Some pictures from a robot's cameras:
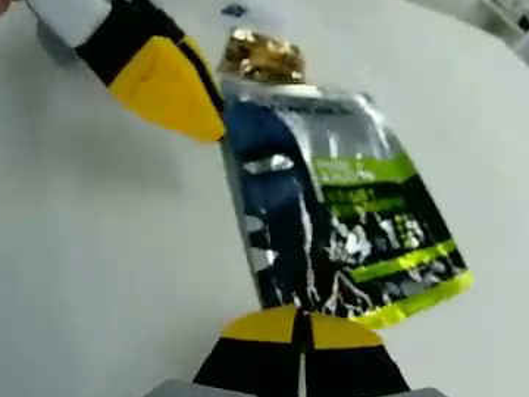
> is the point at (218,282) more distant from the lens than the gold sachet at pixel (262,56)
no
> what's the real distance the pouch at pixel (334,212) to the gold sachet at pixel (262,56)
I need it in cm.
They're about 13.6cm apart.
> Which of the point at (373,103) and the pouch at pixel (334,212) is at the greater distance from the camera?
The point at (373,103), by depth.
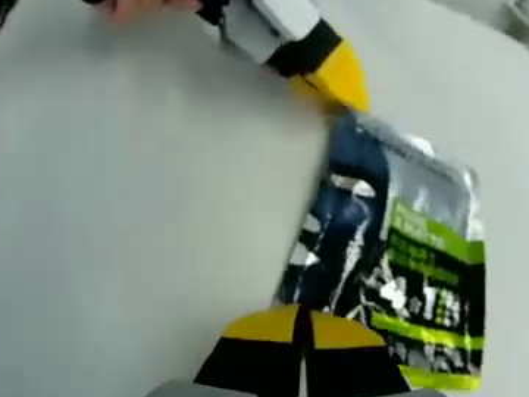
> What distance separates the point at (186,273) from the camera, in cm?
Looks like 12.2cm.
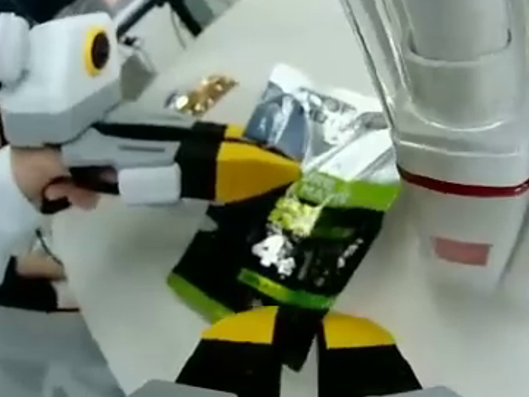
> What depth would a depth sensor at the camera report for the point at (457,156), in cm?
I'd estimate 4.2cm.
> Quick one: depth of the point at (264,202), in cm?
About 18.0cm.
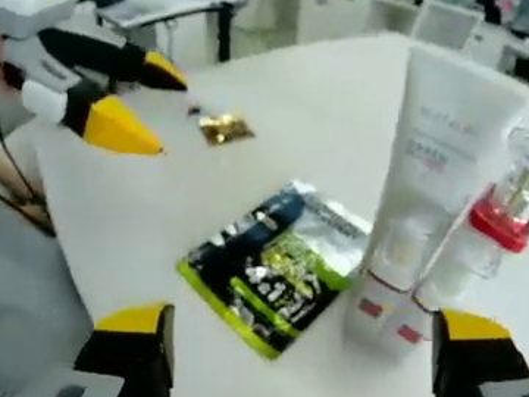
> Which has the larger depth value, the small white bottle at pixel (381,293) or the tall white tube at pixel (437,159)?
The small white bottle lies farther out.
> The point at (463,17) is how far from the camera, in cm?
Approximately 131.5cm.
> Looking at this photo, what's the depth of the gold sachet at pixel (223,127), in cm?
41.9cm, roughly.
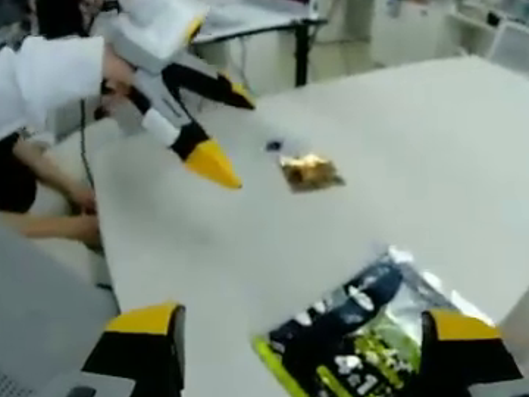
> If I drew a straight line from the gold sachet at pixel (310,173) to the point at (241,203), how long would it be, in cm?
I get 9.4cm.
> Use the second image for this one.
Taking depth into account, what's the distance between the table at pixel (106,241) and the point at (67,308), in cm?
approx 3.4cm
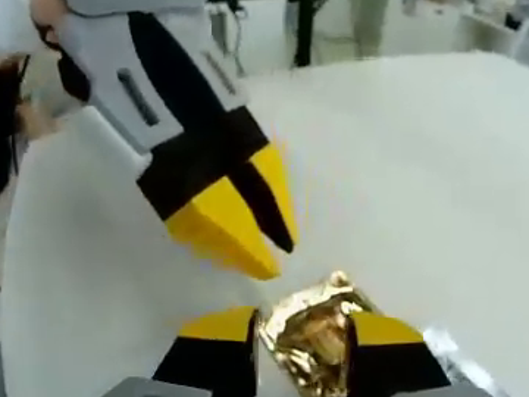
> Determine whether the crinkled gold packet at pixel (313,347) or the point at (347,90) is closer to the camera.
the crinkled gold packet at pixel (313,347)
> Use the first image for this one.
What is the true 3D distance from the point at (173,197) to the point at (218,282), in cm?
~4.5cm
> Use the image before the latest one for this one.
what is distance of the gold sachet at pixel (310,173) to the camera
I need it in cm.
The gold sachet at pixel (310,173) sits about 37.2cm away.
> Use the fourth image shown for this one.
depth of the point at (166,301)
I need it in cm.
About 23.2cm from the camera.
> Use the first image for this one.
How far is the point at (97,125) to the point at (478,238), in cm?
About 24.9cm apart.
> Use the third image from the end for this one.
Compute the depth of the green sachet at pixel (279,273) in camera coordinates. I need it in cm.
About 25.1cm.
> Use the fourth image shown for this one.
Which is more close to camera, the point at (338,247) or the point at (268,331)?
The point at (268,331) is closer.
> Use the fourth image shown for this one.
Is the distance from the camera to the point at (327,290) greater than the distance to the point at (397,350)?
yes
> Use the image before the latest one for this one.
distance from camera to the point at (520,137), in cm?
Roughly 42.1cm.
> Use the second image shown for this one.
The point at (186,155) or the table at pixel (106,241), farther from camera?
The point at (186,155).
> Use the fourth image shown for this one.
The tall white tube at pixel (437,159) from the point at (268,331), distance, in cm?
Just about 16.4cm.
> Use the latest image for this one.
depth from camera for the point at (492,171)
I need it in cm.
That's 25.2cm.
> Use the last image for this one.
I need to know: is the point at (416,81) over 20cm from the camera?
yes
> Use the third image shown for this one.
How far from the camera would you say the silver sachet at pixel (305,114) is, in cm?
18.0cm from the camera.
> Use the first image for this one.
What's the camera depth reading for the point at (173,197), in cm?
Roughly 14.3cm.
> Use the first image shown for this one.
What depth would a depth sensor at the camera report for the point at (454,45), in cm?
Close to 41.1cm.
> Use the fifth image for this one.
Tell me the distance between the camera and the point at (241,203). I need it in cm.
That's 33.9cm.
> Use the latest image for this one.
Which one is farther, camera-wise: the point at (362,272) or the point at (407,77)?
That's the point at (407,77).
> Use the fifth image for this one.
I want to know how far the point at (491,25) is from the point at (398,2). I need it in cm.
I get 90.6cm.
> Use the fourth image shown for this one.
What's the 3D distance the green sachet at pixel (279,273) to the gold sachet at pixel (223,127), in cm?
Straight line: 24.1cm.
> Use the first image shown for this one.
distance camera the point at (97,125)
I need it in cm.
Roughly 15.2cm.
